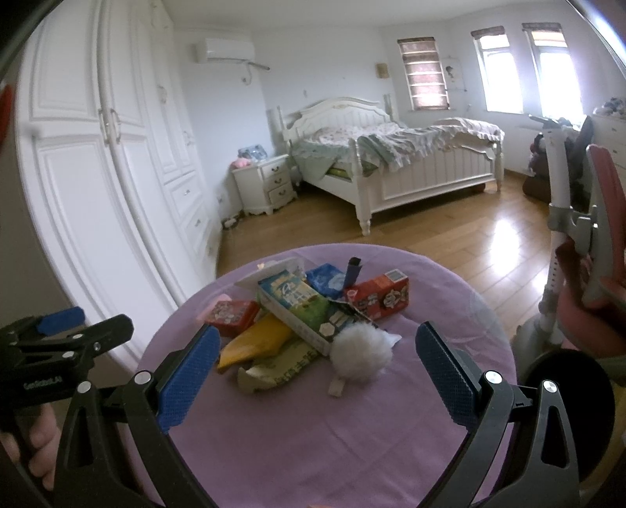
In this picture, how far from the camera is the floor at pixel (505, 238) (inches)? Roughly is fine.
approx. 53 inches
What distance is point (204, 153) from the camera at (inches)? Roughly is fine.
approx. 90 inches
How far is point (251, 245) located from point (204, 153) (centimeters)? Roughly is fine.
approx. 127 centimeters
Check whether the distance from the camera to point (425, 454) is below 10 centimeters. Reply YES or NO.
NO
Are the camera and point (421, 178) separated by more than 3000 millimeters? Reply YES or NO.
NO
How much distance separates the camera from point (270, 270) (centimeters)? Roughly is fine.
approx. 33 centimeters
